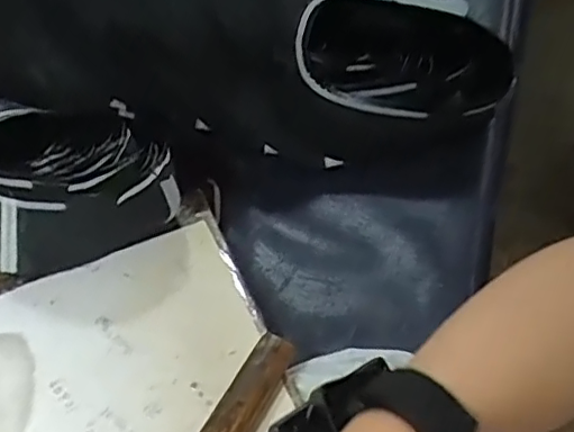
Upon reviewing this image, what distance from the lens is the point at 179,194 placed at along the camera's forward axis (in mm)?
520

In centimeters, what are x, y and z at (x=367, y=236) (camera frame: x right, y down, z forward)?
(6.3, 1.6, 52.4)

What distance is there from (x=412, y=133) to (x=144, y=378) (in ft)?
0.948

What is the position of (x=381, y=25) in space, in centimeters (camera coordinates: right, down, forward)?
(7.8, -15.8, 56.6)

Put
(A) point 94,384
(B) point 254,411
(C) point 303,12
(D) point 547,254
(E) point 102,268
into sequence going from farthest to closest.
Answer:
(C) point 303,12
(E) point 102,268
(A) point 94,384
(B) point 254,411
(D) point 547,254

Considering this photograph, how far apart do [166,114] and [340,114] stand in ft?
0.517

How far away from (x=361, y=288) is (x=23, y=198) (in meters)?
0.260

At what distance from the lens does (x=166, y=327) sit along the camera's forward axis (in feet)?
1.546

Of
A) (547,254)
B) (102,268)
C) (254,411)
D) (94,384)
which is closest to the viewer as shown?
(547,254)

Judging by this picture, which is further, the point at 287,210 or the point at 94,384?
the point at 287,210

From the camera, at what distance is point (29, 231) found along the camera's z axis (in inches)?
20.02

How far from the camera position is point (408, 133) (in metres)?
0.554

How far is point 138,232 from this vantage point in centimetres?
51.8

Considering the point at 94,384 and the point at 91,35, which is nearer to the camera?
the point at 94,384

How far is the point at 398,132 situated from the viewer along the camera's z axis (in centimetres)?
55.3

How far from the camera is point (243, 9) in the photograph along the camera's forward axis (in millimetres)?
569

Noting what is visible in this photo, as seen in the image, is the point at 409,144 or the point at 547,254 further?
the point at 409,144

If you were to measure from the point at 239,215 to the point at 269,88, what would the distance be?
107mm

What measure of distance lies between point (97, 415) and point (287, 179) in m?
0.246

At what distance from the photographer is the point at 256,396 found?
0.407m

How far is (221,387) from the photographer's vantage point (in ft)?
1.408

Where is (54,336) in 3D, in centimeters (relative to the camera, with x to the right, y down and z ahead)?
(-16.5, 8.6, 47.6)

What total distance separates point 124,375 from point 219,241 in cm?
12.9
